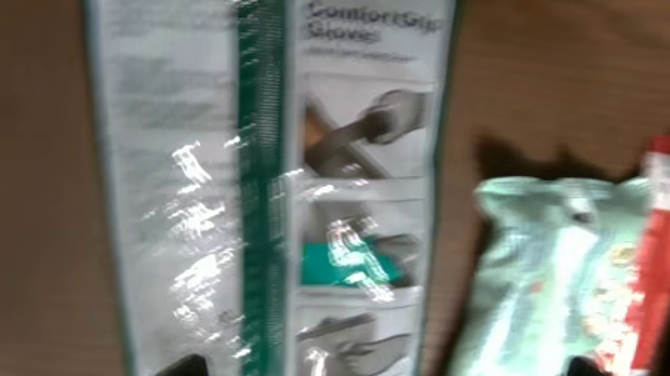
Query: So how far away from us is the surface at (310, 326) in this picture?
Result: About 0.204 metres.
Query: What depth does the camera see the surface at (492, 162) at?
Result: I'd say 0.207 metres.
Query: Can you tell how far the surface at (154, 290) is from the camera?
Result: About 0.206 metres from the camera.
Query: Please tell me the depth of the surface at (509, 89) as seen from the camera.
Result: Somewhere near 0.200 metres.
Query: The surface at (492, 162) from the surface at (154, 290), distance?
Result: roughly 0.154 metres
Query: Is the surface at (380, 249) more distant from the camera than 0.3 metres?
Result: no
